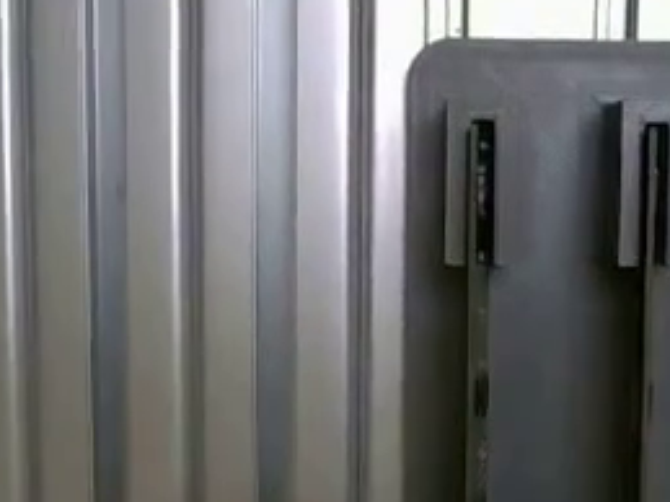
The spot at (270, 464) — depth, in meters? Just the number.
0.247
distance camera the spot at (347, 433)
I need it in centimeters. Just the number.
24.4
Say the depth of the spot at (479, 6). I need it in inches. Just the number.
9.3
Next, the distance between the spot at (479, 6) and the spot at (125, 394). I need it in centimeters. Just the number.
12.5
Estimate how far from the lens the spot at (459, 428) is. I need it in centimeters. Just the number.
23.9
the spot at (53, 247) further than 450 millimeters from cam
No.
